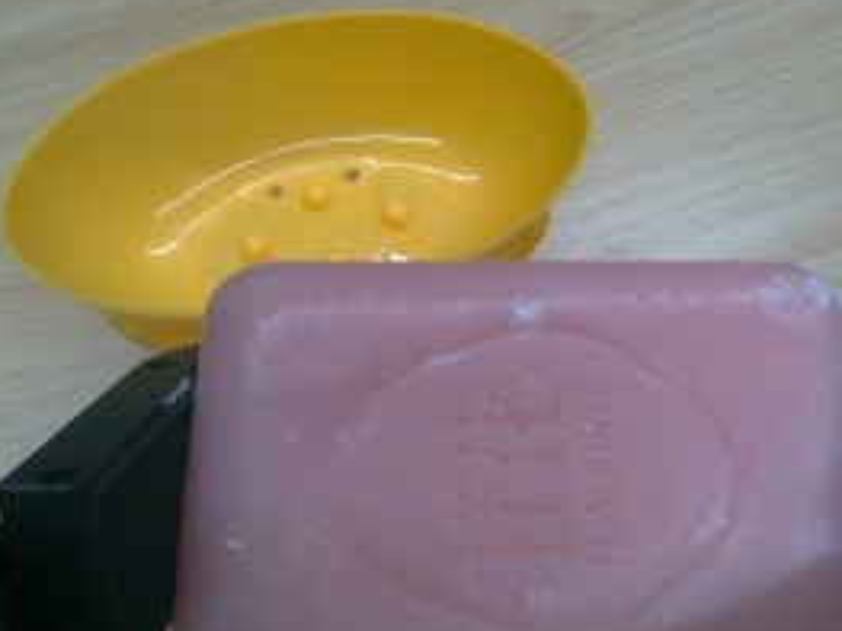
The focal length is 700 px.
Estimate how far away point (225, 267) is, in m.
0.17
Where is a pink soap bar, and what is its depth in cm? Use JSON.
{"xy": [533, 523], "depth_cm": 7.0}
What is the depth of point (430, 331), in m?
0.07
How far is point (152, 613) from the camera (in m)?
0.07
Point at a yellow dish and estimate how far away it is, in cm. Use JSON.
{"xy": [366, 136], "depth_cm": 18.5}
